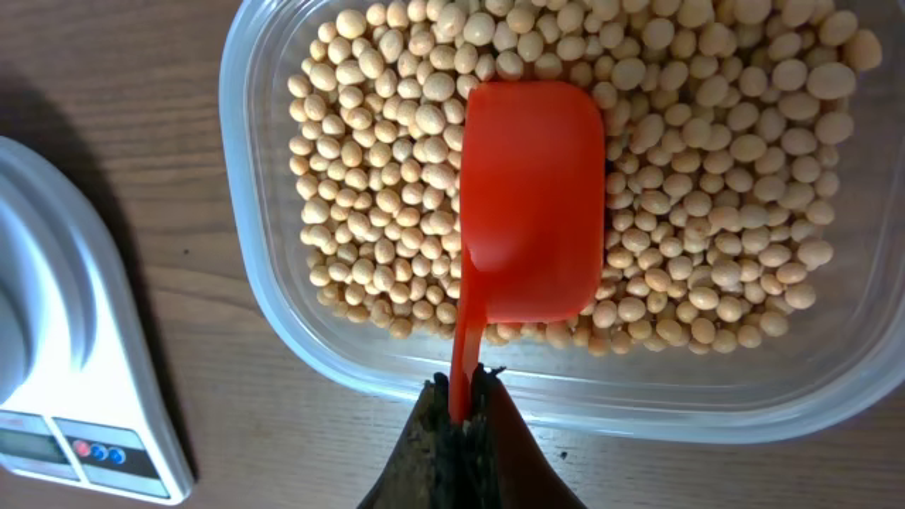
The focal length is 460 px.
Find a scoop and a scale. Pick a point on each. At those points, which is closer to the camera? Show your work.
Scoop: pixel (532, 156), depth ~ 10.0 cm
Scale: pixel (89, 439), depth ~ 26.6 cm
Compare the depths: 10.0 < 26.6
Answer: scoop
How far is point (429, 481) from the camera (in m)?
0.06
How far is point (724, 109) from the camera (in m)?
0.11
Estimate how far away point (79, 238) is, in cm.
21.6
